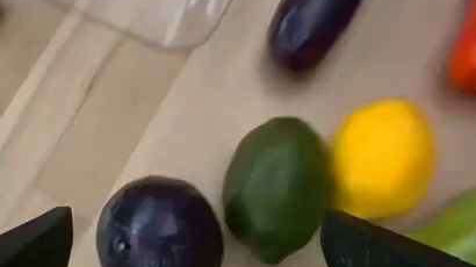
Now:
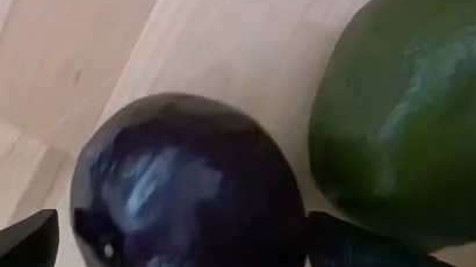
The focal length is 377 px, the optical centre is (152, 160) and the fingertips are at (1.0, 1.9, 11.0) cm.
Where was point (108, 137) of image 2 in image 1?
[119, 193]
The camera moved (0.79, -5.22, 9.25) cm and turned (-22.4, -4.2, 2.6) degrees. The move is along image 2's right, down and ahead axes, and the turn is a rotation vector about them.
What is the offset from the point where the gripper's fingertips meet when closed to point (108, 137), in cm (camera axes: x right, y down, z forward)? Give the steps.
In image 1: (119, 193)
Lens distortion: small
Corrected for the turn = (119, 193) rotated by (22.4, 4.2, -2.6) degrees = (144, 43)
Shift in y = 43 - 137 = -94 px
Pixels from centre = 43 - 160 = -117 px
Depth = (focal length * move down - pixels from centre * move ahead) / shift = (377 * (-5.22) - (-117) * 9.25) / (-94) = (-1967.94 - (-1082.25)) / (-94) = -885.69 / (-94) = 9.4 cm
Right of the camera = (x - centre x) * depth / focal length = (108 - 152) * 9.4 / 377 = -1.1 cm
Down from the camera = (y - centre y) * depth / focal length = (137 - 160) * 9.4 / 377 = -0.6 cm
Offset = (right, down, depth) - fingertips = (-1.1, -0.6, 9.4) - (1.0, 1.9, 11.0) = (-2.1, -2.5, -1.6) cm
Would the fingertips close on that exact spot? no
